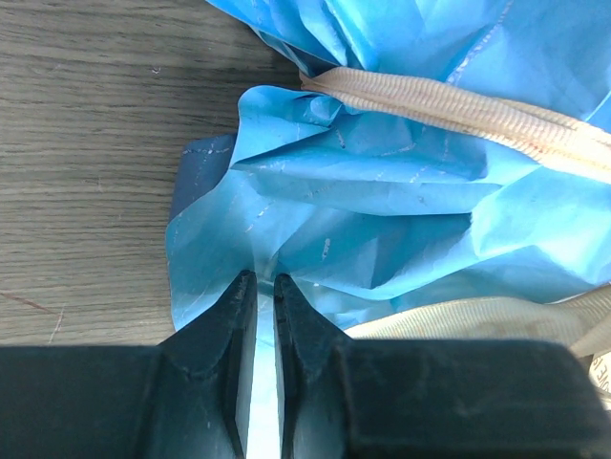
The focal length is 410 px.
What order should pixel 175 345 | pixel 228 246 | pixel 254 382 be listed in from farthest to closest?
pixel 254 382 > pixel 228 246 > pixel 175 345

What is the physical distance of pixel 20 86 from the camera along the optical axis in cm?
9.6

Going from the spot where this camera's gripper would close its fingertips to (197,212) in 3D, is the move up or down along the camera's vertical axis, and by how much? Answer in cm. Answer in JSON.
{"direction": "up", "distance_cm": 2.4}

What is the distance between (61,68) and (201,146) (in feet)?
0.133

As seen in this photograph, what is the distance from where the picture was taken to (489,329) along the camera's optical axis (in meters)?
0.181

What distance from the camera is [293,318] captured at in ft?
0.317

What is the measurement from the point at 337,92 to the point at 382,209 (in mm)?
38

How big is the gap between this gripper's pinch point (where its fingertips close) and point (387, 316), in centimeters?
5.1

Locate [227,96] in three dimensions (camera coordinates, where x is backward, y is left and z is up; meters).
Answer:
(-0.117, 0.023, 0.038)

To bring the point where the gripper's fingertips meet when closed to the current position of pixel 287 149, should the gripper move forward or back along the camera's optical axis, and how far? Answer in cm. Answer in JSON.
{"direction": "back", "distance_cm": 3.0}

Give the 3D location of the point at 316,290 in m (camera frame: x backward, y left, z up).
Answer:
(-0.143, -0.003, -0.021)

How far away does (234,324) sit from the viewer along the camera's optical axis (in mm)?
93

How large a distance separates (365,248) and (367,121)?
4.1 centimetres

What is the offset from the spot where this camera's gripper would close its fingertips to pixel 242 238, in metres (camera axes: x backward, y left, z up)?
(0.020, 0.004, 0.016)

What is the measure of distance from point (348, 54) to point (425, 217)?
0.180ft

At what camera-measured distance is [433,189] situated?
123 mm

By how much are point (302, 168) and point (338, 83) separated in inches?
0.99

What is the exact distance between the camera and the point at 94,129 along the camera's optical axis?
107mm

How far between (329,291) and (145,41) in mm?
95

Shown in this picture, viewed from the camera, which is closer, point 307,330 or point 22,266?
point 307,330

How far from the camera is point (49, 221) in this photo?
0.369ft

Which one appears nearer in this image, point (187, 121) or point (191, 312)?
point (187, 121)

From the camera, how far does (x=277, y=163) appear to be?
115mm

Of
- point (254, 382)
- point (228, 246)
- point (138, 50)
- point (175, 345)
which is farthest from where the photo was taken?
point (254, 382)

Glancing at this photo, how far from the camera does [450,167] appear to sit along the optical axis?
119 mm

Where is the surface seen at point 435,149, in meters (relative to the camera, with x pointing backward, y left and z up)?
(-0.122, -0.037, 0.023)

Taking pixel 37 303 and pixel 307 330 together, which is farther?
pixel 37 303
